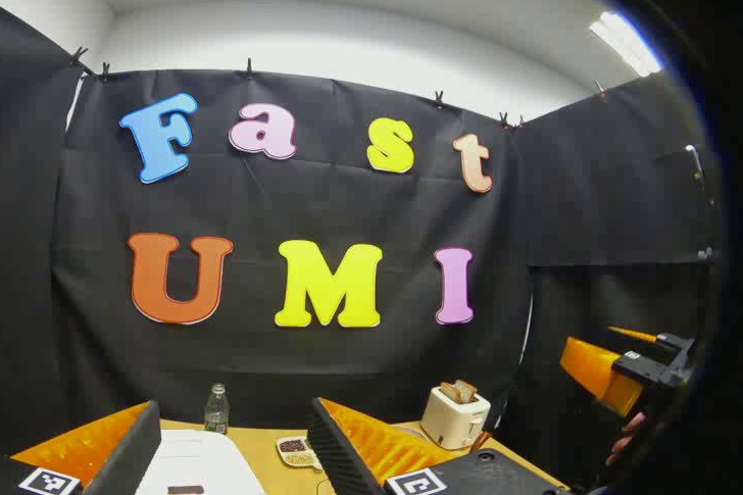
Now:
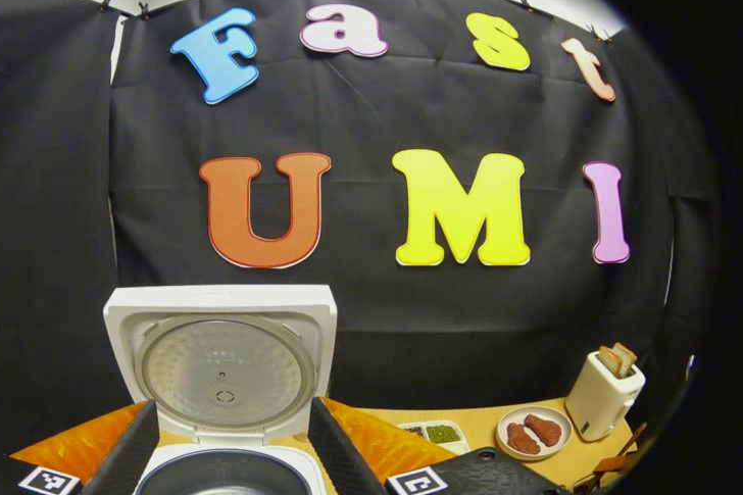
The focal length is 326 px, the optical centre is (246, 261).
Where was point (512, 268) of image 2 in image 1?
[365, 329]
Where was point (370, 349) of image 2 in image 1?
[255, 385]
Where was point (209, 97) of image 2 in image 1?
[144, 177]
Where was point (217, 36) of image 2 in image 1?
[162, 118]
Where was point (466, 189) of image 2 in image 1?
[333, 272]
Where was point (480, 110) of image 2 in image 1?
[354, 209]
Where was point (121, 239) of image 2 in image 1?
[57, 289]
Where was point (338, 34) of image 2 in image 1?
[259, 135]
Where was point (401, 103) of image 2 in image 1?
[294, 201]
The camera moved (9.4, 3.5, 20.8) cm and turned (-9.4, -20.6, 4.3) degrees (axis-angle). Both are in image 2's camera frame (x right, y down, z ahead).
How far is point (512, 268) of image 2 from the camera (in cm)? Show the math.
In image 1: (365, 329)
Lens distortion: too large to triangulate
Depth by eye ≈ 54.8 cm
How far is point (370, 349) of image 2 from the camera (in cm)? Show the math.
In image 1: (255, 385)
Lens distortion: too large to triangulate
Depth by eye ≈ 67.1 cm
